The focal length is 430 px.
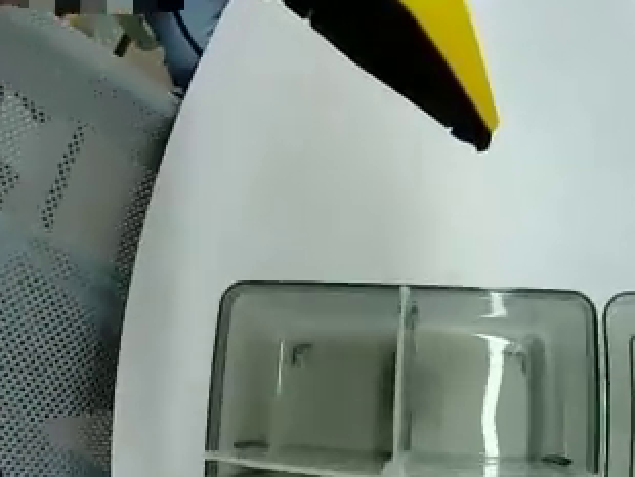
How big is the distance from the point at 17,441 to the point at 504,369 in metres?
0.23

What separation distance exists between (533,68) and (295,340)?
0.636ft

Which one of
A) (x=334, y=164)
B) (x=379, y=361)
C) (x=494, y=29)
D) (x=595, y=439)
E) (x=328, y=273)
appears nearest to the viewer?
(x=595, y=439)

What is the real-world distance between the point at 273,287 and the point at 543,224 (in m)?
0.12

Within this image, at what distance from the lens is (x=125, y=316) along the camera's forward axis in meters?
0.20

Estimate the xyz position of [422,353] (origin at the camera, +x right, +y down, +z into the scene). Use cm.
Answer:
(4.0, 4.4, 15.8)

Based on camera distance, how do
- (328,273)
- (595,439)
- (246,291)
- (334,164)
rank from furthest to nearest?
(334,164), (328,273), (246,291), (595,439)

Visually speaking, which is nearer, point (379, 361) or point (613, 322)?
point (613, 322)

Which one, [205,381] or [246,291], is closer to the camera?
[246,291]

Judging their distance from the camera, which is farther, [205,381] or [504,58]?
[504,58]

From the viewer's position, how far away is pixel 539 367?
0.466 feet

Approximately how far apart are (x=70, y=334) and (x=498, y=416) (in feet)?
0.70

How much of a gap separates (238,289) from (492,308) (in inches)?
3.12

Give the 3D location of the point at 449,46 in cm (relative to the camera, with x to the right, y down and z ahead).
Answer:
(2.3, -3.8, 7.3)

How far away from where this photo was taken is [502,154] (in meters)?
0.19

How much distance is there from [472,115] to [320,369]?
11.7 centimetres

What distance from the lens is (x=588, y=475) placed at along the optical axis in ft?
0.28

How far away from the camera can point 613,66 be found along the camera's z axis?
20.3 cm

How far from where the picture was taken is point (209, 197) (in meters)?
0.21

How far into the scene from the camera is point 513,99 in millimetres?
203

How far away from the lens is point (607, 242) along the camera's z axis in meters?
0.16

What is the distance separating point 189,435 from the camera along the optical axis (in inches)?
6.57

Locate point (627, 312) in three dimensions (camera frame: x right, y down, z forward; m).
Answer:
(0.096, 0.018, 0.108)
